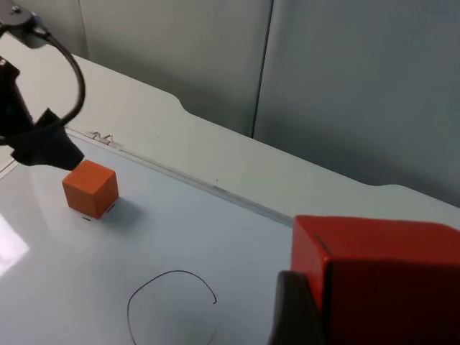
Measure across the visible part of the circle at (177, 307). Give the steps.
Physical span ≈ 10.4 cm
Edges: (127, 307), (215, 307)
Span in the image = 215 - 127 = 88 px
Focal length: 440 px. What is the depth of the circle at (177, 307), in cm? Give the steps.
Distance = focal length * physical span / span in the image = 440 * 10.4 / 88 = 52.0 cm
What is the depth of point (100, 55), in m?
0.92
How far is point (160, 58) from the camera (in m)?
0.84
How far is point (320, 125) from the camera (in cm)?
74.7
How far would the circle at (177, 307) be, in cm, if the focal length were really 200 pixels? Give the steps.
Distance = focal length * physical span / span in the image = 200 * 10.4 / 88 = 23.6 cm
